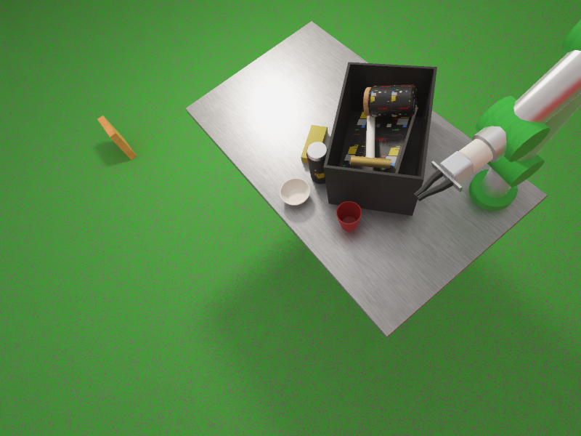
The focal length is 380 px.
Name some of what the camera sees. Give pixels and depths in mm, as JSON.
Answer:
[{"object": "cup", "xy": [348, 215], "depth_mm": 1195}, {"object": "bowl", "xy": [295, 191], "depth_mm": 1268}, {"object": "jar", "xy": [317, 161], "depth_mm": 1147}]

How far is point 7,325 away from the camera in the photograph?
2199mm

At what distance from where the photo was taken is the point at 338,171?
1.037 m

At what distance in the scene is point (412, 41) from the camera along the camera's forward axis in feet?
8.586

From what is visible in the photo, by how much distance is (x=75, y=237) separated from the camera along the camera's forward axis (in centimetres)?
237.5

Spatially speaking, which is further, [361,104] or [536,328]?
[536,328]

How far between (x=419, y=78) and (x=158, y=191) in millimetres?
1773

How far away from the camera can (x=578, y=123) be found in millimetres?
2173

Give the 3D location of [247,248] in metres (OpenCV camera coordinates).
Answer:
(-0.243, 0.170, 2.168)

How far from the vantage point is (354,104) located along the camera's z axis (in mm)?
1333

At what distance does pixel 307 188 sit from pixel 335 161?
0.127m

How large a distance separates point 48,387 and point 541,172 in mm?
2861

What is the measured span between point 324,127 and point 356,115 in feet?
0.437

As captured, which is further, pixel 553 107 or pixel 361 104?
pixel 361 104

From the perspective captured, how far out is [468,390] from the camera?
5.626 ft

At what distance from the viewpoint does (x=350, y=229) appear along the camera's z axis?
1.166 m

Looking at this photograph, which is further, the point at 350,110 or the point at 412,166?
the point at 350,110

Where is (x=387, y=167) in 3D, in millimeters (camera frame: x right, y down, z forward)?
(269, -140, 1069)
